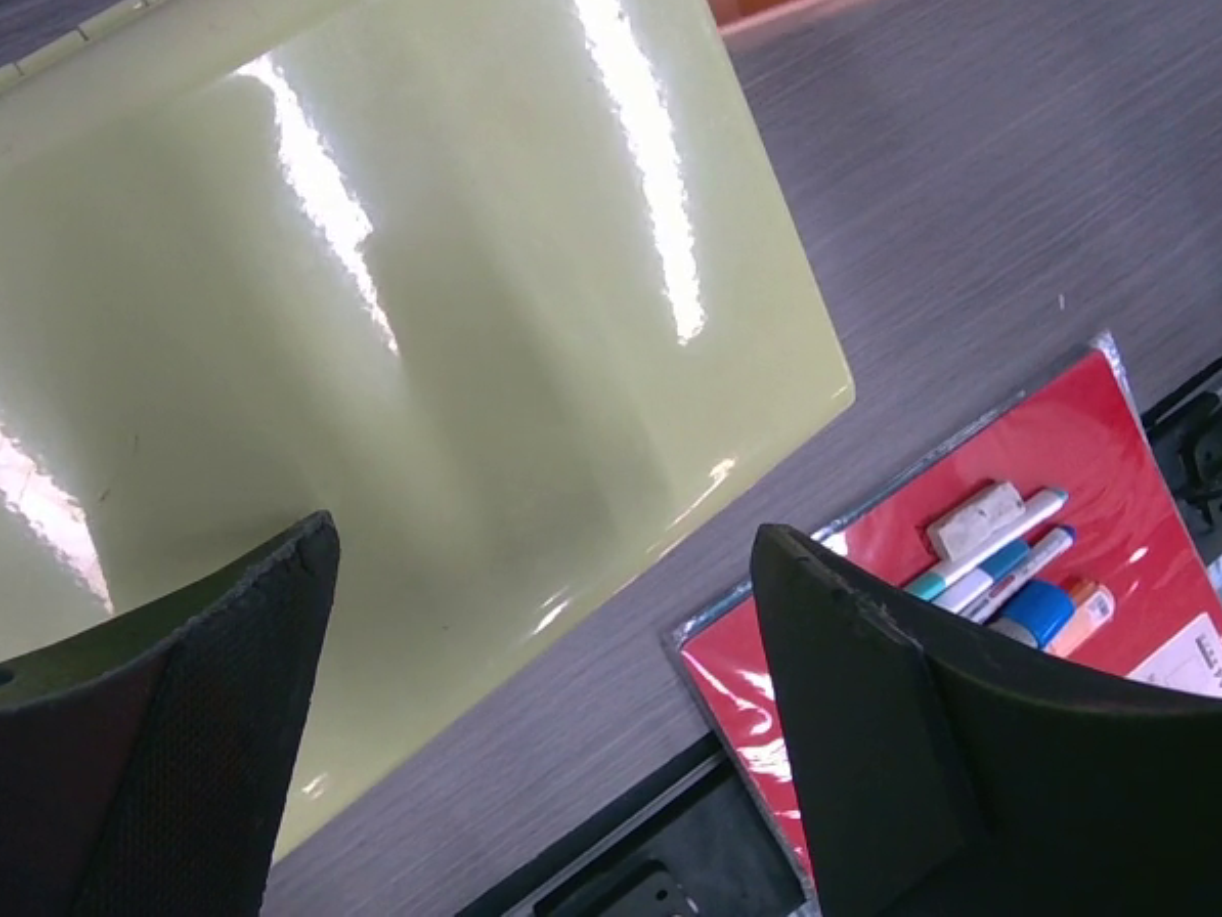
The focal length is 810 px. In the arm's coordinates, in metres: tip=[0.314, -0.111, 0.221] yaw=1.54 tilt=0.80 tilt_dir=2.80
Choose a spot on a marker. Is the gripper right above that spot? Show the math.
Marker: pixel (1049, 498)
Spot straight below the gripper: (531, 511)
Gap right in the image ≈ 0.345 m
Gap up in the image ≈ -0.056 m
Image right, in the arm's axes = (cos(yaw), sin(yaw)) = (cos(1.54), sin(1.54)) = (0.031, 1.000)
Image up, in the arm's axes = (-sin(yaw), cos(yaw)) = (-1.000, 0.031)
Move = gap right × image right + gap up × image up = 0.345 × (0.031, 1.000) + (-0.056) × (-1.000, 0.031) = (0.067, 0.343) m
Goal = tip + move = (0.314, -0.111) + (0.067, 0.343) = (0.381, 0.232) m
Distance to move = √(0.067² + 0.343²) = 0.349 m
Lined up (within 0.02 m)? 0.349 ≥ 0.02, so no
